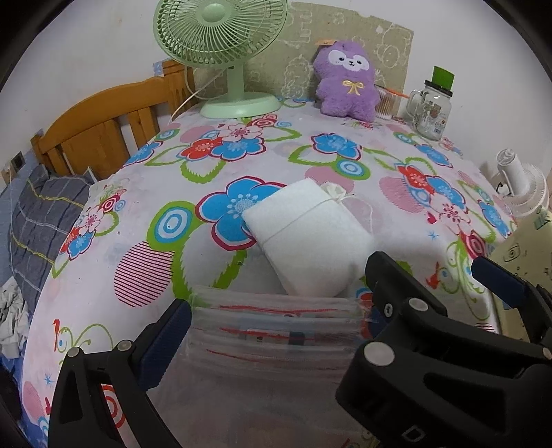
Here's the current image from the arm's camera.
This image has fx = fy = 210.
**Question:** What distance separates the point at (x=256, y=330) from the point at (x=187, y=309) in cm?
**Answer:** 3.9 cm.

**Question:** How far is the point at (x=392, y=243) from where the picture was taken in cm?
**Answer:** 16.4 cm.

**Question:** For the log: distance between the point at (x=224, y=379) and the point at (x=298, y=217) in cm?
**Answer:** 11.4 cm.

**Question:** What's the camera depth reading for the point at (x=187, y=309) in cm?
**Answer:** 9.5 cm.

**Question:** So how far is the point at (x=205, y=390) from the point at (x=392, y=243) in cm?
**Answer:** 17.6 cm.

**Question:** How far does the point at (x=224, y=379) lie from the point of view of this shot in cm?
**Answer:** 9.9 cm.

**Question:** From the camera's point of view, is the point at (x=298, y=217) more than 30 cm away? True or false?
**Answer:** False.

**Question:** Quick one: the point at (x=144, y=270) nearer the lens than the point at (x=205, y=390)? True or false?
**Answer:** False.

